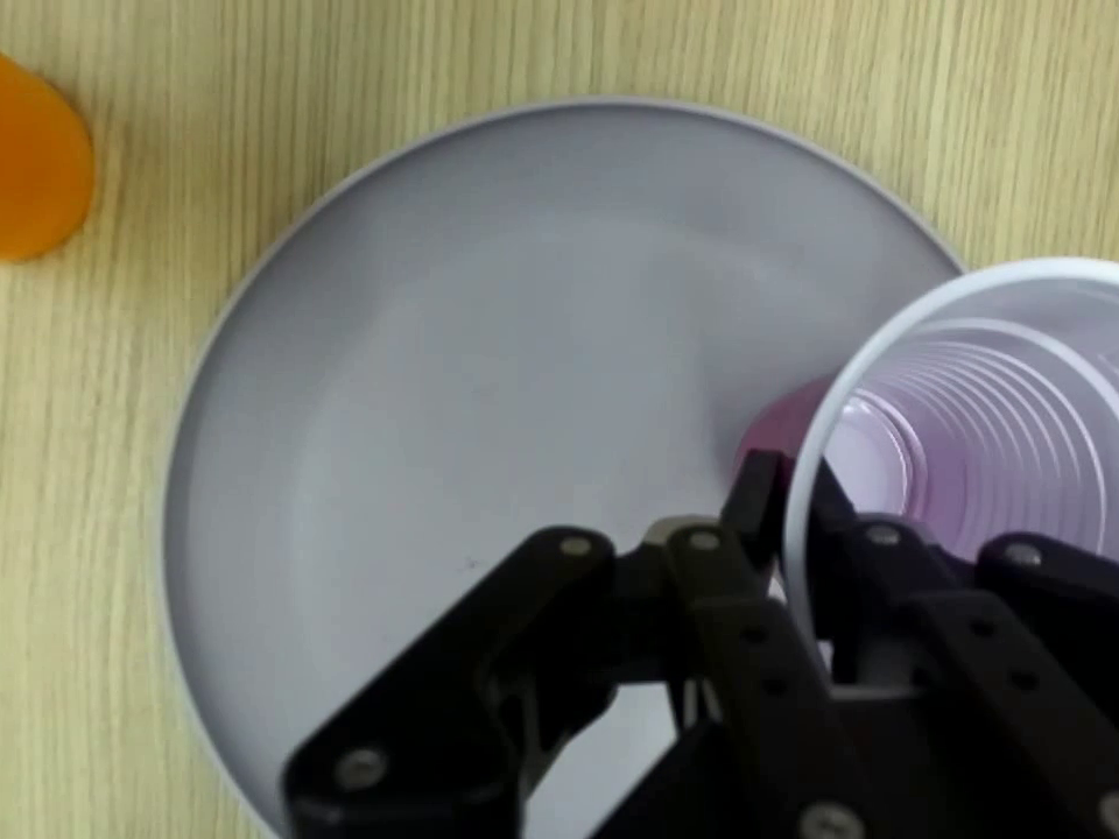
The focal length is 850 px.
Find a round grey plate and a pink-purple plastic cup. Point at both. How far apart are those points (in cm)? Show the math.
Round grey plate: pixel (506, 349), depth ≈ 25.8 cm
Pink-purple plastic cup: pixel (1030, 453), depth ≈ 19.2 cm
Difference across the image ≈ 13.0 cm
Depth difference = 25.8 - 19.2 = 6.6 cm
Straight-line distance = √(difference across the image² + depth difference²) = √(13.0² + 6.6²) = 14.6 cm
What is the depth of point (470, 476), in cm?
26.2
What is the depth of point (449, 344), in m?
0.258
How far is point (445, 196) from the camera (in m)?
0.253
